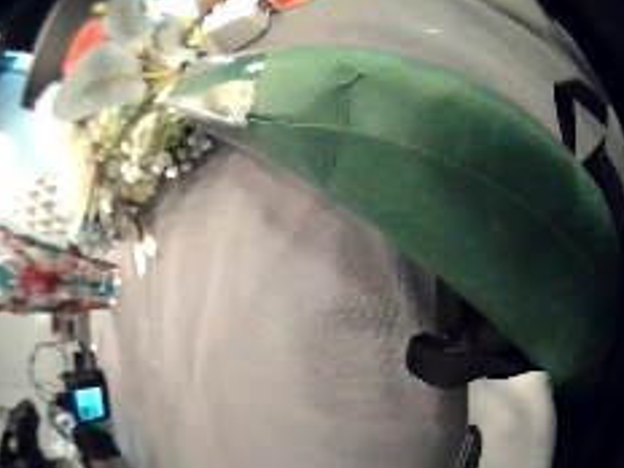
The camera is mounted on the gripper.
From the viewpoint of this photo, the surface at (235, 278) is 10.3 centimeters away.
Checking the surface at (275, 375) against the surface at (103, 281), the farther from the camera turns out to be the surface at (103, 281).
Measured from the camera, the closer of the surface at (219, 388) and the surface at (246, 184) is the surface at (219, 388).
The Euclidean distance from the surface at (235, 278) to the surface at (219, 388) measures 6.3 centimeters.
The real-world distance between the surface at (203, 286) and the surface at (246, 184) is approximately 6.9 centimeters.
